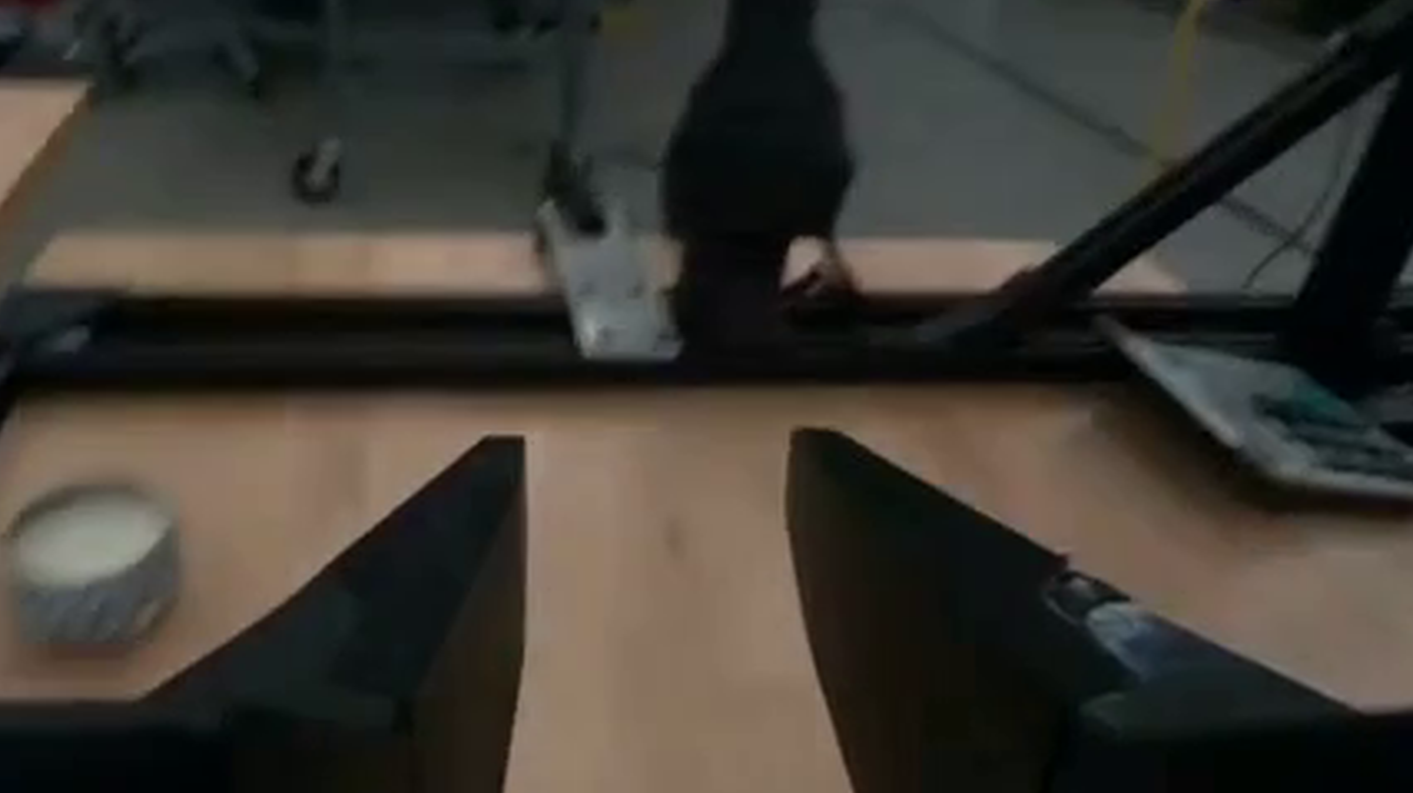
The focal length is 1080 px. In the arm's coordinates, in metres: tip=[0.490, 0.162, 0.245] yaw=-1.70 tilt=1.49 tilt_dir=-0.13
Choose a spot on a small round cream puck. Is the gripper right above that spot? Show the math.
Small round cream puck: at (91, 535)
Spot straight below the gripper: below the image
Offset right in the image ≈ -0.194 m
Offset up in the image ≈ 0.264 m
Image right, in the arm's axes = (cos(yaw), sin(yaw)) = (cos(-1.70), sin(-1.70)) = (-0.129, -0.992)
Image up, in the arm's axes = (-sin(yaw), cos(yaw)) = (0.992, -0.129)
Move = offset right · image right + offset up · image up = -0.194 · (-0.129, -0.992) + 0.264 · (0.992, -0.129) = (0.287, 0.158) m
Target = tip + move = (0.490, 0.162) + (0.287, 0.158) = (0.777, 0.320) m
Length of the move = √(0.287² + 0.158²) = 0.328 m
Lined up (within 0.02 m)? 0.328 ≥ 0.02, so no
